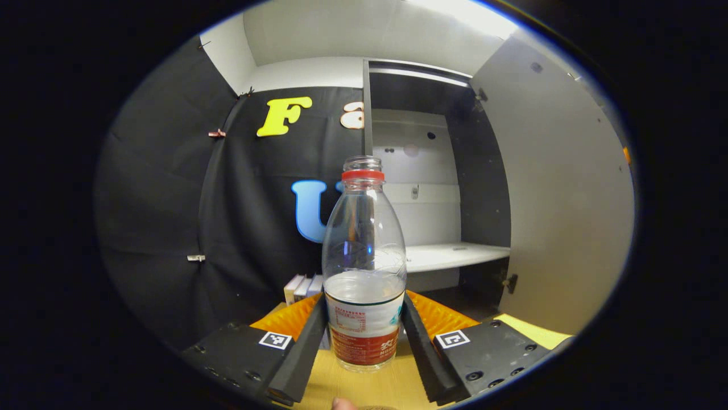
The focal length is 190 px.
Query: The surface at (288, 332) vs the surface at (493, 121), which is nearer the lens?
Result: the surface at (288, 332)
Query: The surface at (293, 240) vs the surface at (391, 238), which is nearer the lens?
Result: the surface at (391, 238)
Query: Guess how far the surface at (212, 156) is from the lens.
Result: 0.684 meters
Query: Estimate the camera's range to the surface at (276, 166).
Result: 0.774 meters
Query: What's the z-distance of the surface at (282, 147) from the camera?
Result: 0.793 meters
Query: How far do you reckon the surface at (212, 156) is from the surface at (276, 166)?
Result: 0.404 meters
